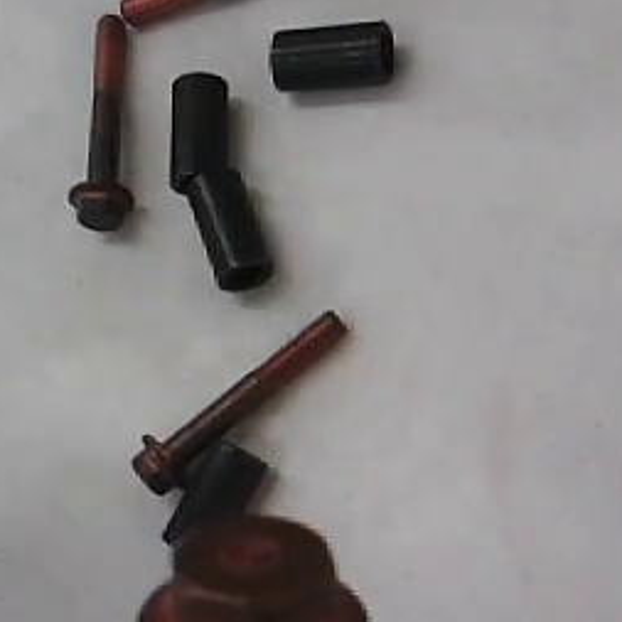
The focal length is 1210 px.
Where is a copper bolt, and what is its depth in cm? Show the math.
Position in the image: (163, 458)
Endpoints: (144, 478), (329, 312)
Span in pixels = √((329 - 144)² + (478 - 312)²) = 249 px
Real span ≈ 6.8 cm
Distance = focal length · real span / span in pixels = 1210 · 6.8 / 249 = 33.0 cm
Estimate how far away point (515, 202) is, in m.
0.320
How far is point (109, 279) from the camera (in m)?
0.364
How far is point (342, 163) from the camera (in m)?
0.340
